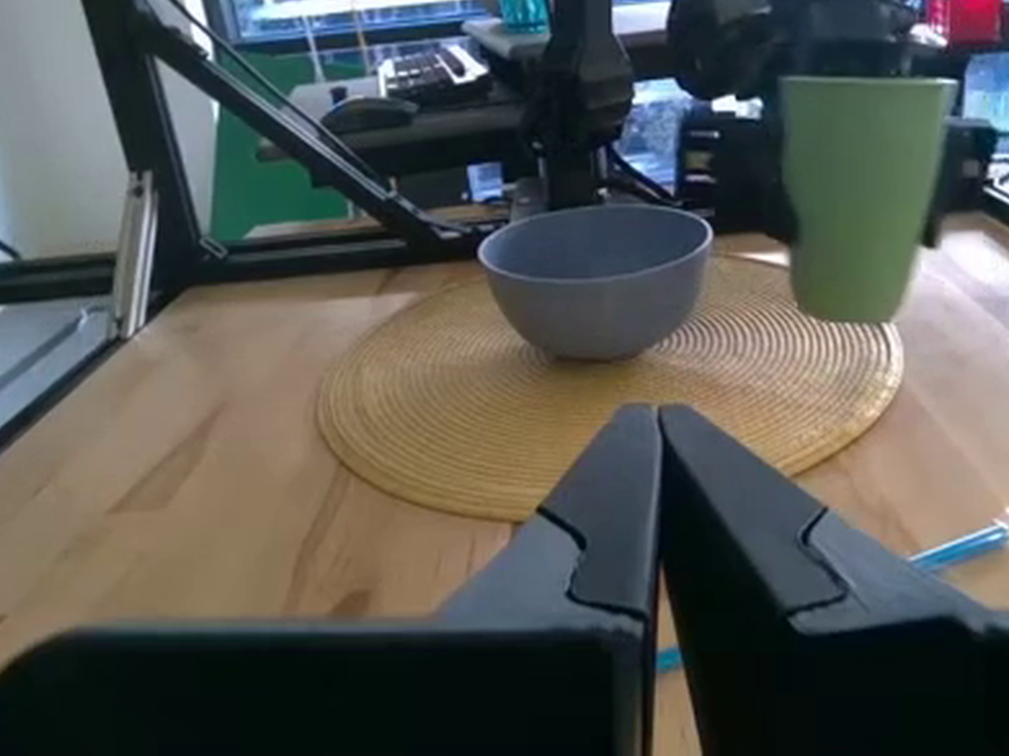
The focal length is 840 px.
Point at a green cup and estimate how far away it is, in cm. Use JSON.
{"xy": [860, 122], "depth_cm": 39.3}
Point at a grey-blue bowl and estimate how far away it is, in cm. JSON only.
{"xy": [607, 313], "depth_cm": 47.2}
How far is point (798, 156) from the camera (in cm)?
41.7
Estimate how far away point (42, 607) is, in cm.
36.0
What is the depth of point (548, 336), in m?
0.49
